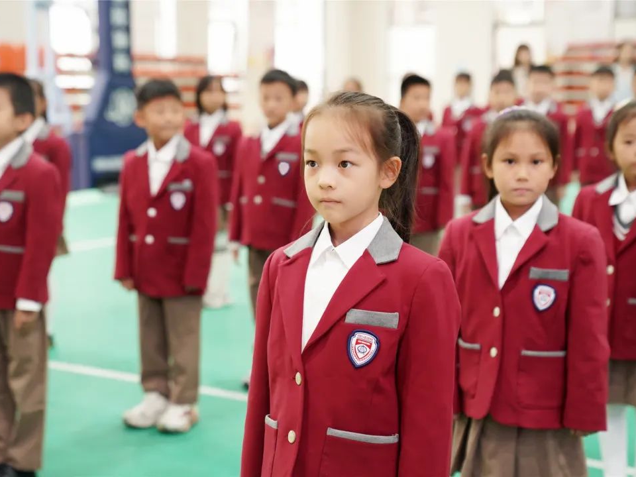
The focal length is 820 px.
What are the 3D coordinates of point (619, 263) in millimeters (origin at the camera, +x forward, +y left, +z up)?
(2684, -984, -81)

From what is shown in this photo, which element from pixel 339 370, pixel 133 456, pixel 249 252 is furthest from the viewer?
pixel 249 252

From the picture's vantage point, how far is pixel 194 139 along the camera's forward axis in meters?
5.77

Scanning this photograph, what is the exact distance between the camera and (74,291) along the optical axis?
6.19m

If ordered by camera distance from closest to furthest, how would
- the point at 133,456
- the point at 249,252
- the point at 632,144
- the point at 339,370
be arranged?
the point at 339,370 < the point at 632,144 < the point at 133,456 < the point at 249,252

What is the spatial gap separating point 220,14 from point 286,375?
16188 millimetres

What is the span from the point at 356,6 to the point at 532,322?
16.4 metres

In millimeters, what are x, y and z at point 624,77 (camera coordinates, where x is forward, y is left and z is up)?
(10139, -3782, 1983)

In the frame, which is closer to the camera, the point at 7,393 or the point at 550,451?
the point at 550,451

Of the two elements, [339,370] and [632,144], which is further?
[632,144]

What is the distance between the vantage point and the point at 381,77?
705 inches

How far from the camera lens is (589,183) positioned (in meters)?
7.45

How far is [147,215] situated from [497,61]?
13.8 metres

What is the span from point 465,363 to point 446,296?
30.5 inches

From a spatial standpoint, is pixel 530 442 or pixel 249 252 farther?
pixel 249 252

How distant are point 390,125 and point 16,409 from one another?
7.35 feet

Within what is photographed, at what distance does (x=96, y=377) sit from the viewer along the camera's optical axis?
4324mm

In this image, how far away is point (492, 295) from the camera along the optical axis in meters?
2.21

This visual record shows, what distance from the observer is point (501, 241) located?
2.25 metres

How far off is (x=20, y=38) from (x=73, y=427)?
37.5 feet

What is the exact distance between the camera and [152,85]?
11.7 ft

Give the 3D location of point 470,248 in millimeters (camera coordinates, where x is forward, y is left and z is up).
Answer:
(2262, -422, -28)

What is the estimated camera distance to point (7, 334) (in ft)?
9.95
